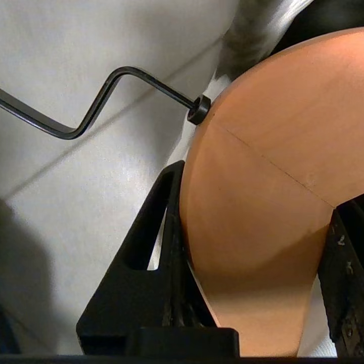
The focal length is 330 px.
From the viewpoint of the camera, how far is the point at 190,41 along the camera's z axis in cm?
39.6

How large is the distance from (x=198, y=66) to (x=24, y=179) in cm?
26.1

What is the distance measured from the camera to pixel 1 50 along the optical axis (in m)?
0.397

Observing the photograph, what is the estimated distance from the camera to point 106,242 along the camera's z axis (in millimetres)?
463

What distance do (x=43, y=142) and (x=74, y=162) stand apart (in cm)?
4.2

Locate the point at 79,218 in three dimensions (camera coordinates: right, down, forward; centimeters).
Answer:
(-13.6, 4.9, 45.3)

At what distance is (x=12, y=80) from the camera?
40.6 centimetres

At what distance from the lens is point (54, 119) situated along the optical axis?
0.418 meters

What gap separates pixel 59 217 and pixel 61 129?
0.117 metres

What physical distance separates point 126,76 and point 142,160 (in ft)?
0.344

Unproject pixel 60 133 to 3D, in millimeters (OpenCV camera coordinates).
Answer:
(-148, -60, 423)

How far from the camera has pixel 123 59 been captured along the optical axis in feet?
1.318

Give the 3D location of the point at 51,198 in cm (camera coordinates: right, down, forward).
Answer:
(-16.7, 2.1, 44.5)

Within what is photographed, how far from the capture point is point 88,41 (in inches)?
15.57

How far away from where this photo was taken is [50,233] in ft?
1.502

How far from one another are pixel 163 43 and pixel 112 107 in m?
0.098

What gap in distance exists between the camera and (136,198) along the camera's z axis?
0.449m

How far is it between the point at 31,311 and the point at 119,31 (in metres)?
0.398
